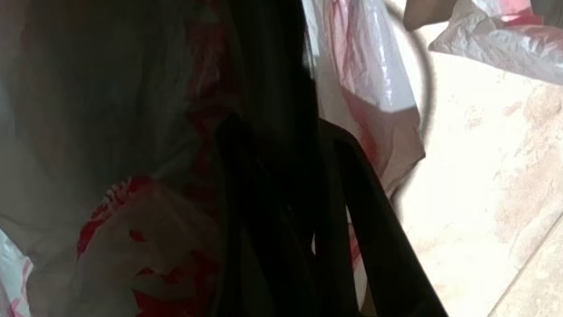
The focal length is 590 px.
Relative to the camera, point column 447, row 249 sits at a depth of 48.9 centimetres.
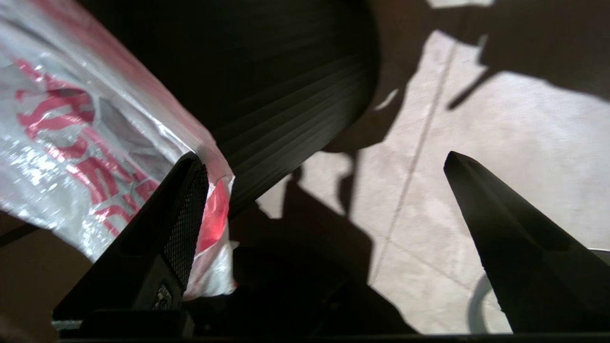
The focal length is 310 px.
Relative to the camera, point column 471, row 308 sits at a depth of 39.1 centimetres.
